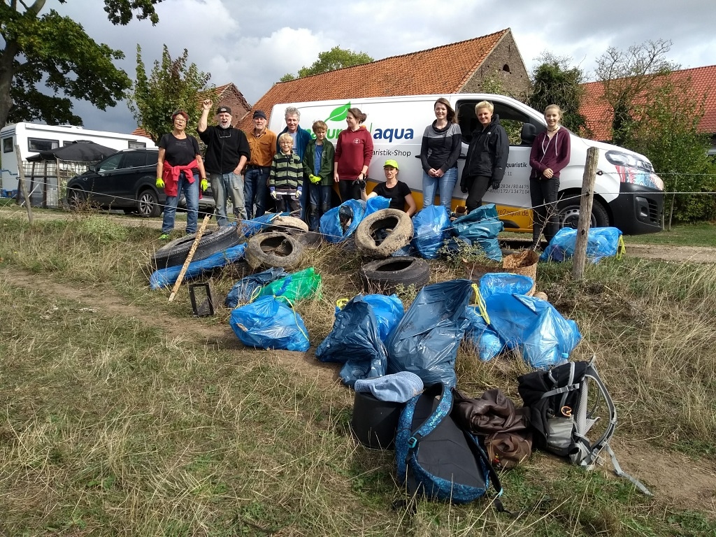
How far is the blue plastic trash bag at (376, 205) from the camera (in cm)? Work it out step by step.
Endpoints: (365, 209), (389, 200)
Real size ≈ 32.8 cm
Size in the image = √((389 − 365)² + (209 − 200)²) = 26 px
Focal length ≈ 510 px
Depth = focal length × real size ÷ size in the image = 510 × 32.8 ÷ 26 = 643.4 cm
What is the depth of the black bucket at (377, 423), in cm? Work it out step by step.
Endpoints: (379, 400), (366, 447)
Real size ≈ 25.8 cm
Size in the image = √((379 − 366)² + (447 − 400)²) = 49 px
Depth = focal length × real size ÷ size in the image = 510 × 25.8 ÷ 49 = 268.5 cm
